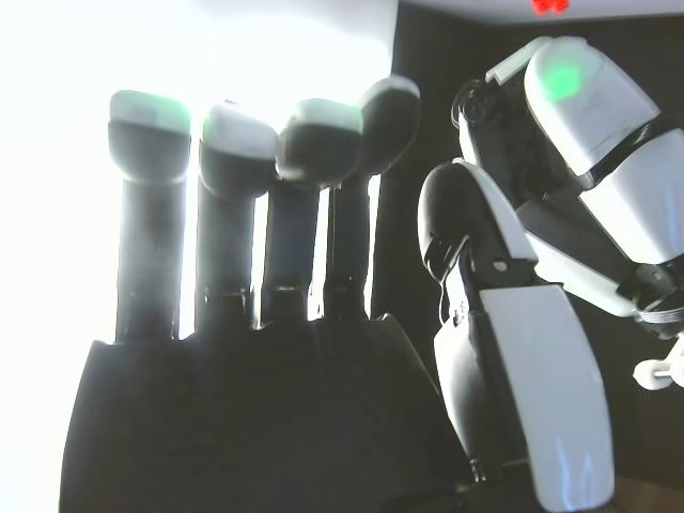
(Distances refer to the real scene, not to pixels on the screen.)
I'd like to know the distance between pixel (x=484, y=44) and pixel (x=610, y=31). -> 162 mm
For this image, determine the depth of pixel (x=344, y=52). -> 432 mm
distance camera pixel (x=484, y=44) -> 497 mm
From this vantage point, how far off is pixel (x=628, y=29)? -> 399 mm
What's the depth to pixel (x=637, y=29)? -> 394 mm
1000 mm — is pixel (x=610, y=31) closer than that to the camera? -> yes
Are the camera and pixel (x=353, y=21) separated by more than 750 mm? -> no
